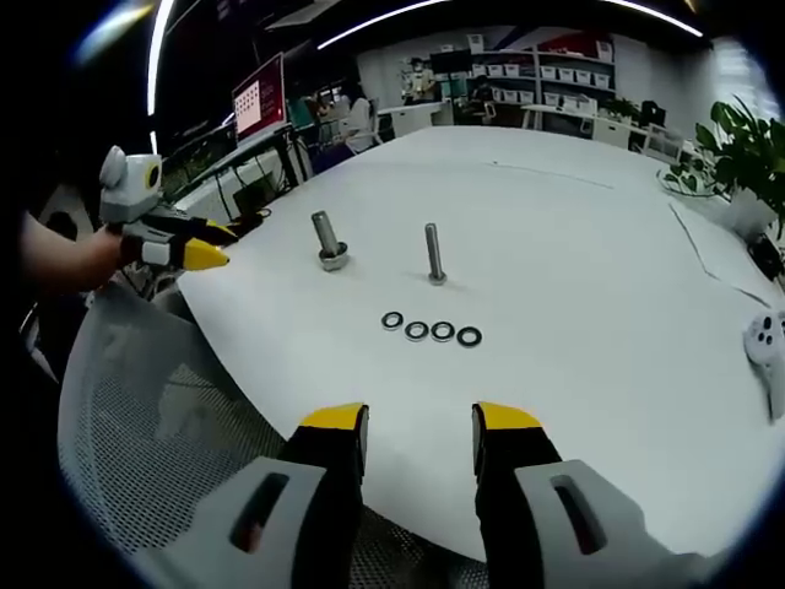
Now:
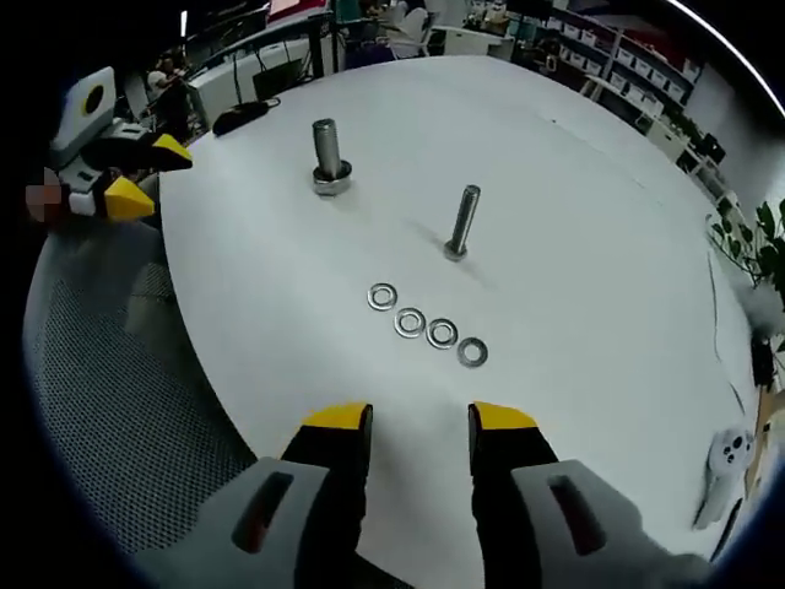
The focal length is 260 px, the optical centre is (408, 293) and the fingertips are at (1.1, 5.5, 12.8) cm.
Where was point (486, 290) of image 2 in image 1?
[471, 297]
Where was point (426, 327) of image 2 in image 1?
[429, 330]
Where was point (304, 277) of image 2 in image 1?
[329, 324]
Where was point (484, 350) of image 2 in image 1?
[478, 333]
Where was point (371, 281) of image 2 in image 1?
[381, 314]
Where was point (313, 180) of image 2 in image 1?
[320, 260]
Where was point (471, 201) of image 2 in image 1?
[432, 234]
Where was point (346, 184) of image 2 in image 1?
[345, 258]
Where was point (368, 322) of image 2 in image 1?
[384, 339]
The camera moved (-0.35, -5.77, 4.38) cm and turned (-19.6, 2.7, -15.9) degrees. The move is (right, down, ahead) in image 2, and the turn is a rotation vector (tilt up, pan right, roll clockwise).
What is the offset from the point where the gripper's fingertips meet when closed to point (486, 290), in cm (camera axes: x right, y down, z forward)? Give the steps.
In image 1: (471, 297)
Lens distortion: small
Without the rotation = (471, 297) rotated by (19.6, -2.7, 15.9) degrees = (470, 223)
Disparity in y = 223 - 290 = -67 px
Pixels from centre = 223 - 293 = -70 px
Depth = (focal length * move down - pixels from centre * move ahead) / disparity = (260 * (-5.77) - (-70) * 4.38) / (-67) = (-1500.2 - (-306.6)) / (-67) = -1193.6 / (-67) = 17.8 cm
Right of the camera: about 5.5 cm
Down from the camera: about -0.2 cm
From the fingertips = (right, down, depth) - fingertips = (5.5, -0.2, 17.8) - (1.1, 5.5, 12.8) = (4.4, -5.7, 5.0) cm
Would closing now pinch that exact spot? no
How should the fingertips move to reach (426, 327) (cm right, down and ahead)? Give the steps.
In image 1: (429, 330)
Lens distortion: small
Without the rotation = (429, 330) rotated by (19.6, -2.7, 15.9) degrees = (418, 244)
Disparity in y = 244 - 327 = -83 px
Pixels from centre = 244 - 293 = -49 px
Depth = (focal length * move down - pixels from centre * move ahead) / disparity = (260 * (-5.77) - (-49) * 4.38) / (-83) = (-1500.2 - (-214.62)) / (-83) = -1285.58 / (-83) = 15.5 cm
Right of the camera = (x - centre x) * depth / focal length = (426 - 408) * 15.5 / 260 = 1.1 cm
Down from the camera = (y - centre y) * depth / focal length = (327 - 293) * 15.5 / 260 = 2.0 cm
From the fingertips = (right, down, depth) - fingertips = (1.1, 2.0, 15.5) - (1.1, 5.5, 12.8) = (0.0, -3.5, 2.7) cm
Would closing now pinch that exact spot? no
